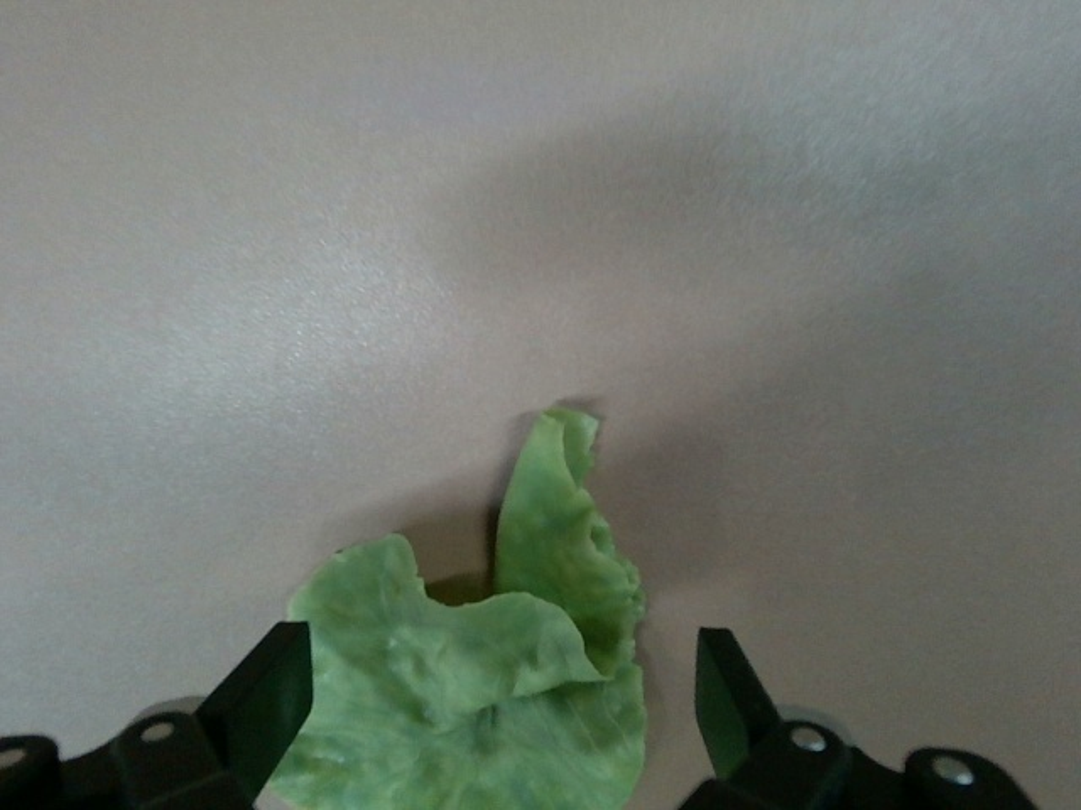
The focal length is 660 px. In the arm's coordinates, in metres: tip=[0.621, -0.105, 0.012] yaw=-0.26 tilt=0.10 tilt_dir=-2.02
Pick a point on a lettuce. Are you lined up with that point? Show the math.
Lettuce: pixel (490, 674)
Where the gripper would land: (504, 659)
Offset right in the image ≈ -0.004 m
Offset up in the image ≈ -0.003 m
Image right, in the arm's axes = (cos(yaw), sin(yaw)) = (cos(-0.26), sin(-0.26)) = (0.966, -0.257)
Image up, in the arm's axes = (-sin(yaw), cos(yaw)) = (0.257, 0.966)
Move = offset right × image right + offset up × image up = -0.004 × (0.966, -0.257) + (-0.003) × (0.257, 0.966) = (-0.005, -0.002) m
Goal = tip + move = (0.621, -0.105) + (-0.005, -0.002) = (0.616, -0.107) m
Distance to move = √((-0.005)² + (-0.002)²) = 0.005 m
Lined up (within 0.02 m)? 0.005 < 0.02, so yes
